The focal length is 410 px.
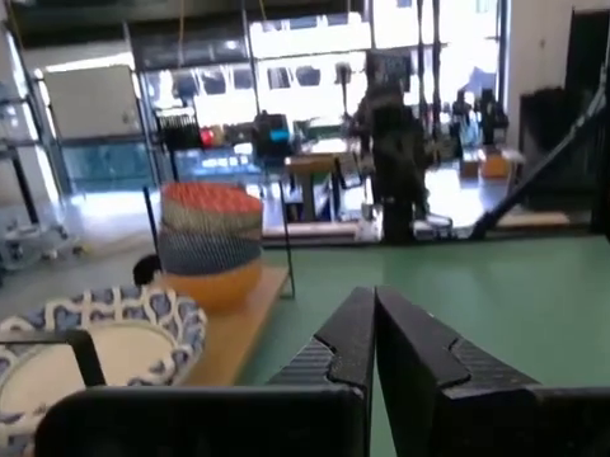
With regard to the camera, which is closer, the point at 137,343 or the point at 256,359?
the point at 137,343

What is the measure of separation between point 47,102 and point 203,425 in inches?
211.08

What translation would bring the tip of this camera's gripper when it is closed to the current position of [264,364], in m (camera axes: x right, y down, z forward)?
(-0.062, 0.133, 0.355)

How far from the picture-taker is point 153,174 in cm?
454.7

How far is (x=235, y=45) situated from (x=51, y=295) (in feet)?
9.36

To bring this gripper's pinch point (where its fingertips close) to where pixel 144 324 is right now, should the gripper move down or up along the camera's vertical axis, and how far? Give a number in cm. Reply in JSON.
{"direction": "down", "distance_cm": 7.4}

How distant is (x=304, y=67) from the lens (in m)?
4.08

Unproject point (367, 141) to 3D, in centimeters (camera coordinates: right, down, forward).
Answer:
(9.4, -12.8, 60.4)

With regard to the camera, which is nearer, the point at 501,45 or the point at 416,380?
the point at 416,380

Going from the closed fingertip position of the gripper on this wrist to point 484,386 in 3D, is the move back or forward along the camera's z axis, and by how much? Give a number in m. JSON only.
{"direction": "back", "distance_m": 0.053}

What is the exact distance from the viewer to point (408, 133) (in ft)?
1.92

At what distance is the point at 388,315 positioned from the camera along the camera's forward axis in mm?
85

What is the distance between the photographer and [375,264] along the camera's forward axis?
71.3 cm

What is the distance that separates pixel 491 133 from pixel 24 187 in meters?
4.03

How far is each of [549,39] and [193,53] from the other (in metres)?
3.54

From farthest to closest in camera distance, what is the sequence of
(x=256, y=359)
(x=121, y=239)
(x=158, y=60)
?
(x=158, y=60) → (x=121, y=239) → (x=256, y=359)

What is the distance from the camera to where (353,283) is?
648mm

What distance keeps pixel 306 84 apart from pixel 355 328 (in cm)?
436.8

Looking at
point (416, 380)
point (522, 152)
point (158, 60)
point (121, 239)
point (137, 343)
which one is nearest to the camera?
point (416, 380)

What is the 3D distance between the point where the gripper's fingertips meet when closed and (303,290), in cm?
53.8

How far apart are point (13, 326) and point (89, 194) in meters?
4.91

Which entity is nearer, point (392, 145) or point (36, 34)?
point (392, 145)

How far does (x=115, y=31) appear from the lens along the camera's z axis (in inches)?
170.23

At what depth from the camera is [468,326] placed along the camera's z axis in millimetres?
492

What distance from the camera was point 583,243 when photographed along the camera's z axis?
70.4 centimetres

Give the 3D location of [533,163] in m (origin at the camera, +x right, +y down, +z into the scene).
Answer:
(1.751, -0.503, 3.030)

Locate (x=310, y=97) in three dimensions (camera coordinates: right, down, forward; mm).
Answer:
(63, -1290, 4050)
